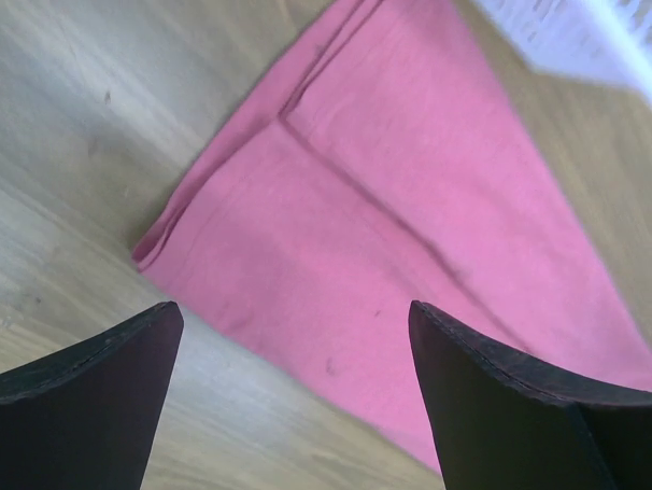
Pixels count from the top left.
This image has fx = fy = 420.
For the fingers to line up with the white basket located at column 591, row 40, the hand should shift one hundred fifty-eight millimetres to the right.
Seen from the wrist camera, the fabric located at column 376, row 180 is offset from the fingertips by fifty millimetres to the right.
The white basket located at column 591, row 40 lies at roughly two hundred twenty-five millimetres from the camera.
